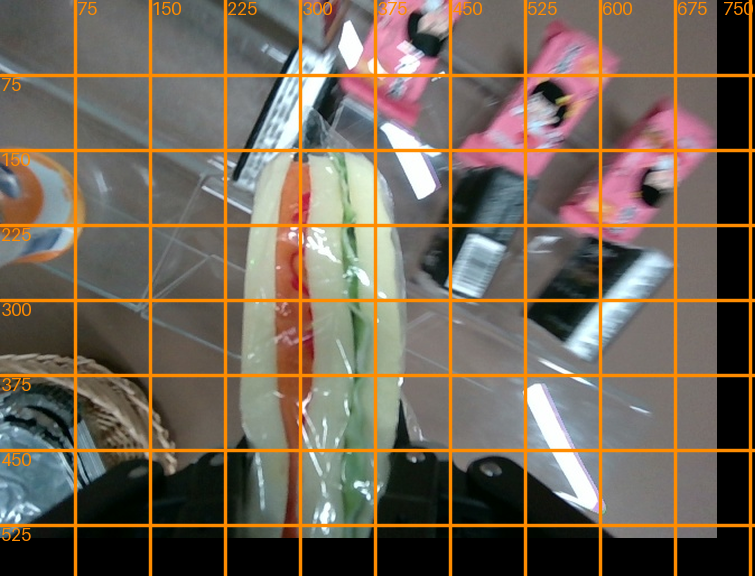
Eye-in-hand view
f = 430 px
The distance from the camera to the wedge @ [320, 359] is 113 mm.
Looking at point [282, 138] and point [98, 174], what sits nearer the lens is point [282, 138].
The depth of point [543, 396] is 423 mm.
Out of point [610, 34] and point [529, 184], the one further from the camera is point [610, 34].
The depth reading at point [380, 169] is 359 mm.
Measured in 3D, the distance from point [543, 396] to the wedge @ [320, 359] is 377 mm.
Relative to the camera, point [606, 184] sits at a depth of 321 mm.
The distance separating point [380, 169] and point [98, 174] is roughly 205 mm.
